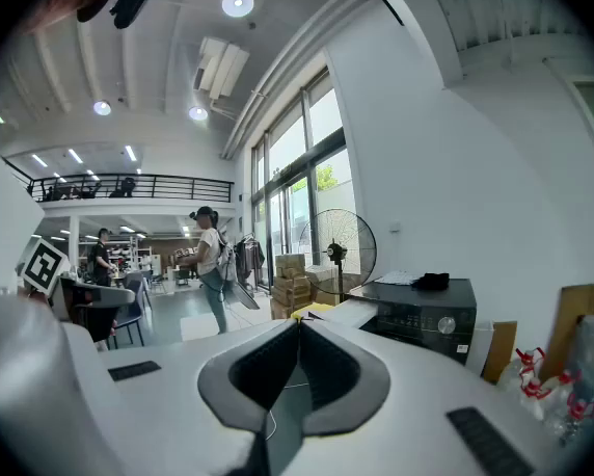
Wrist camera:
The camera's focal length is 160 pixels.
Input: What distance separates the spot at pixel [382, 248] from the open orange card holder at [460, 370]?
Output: I can't find the open orange card holder in this picture.
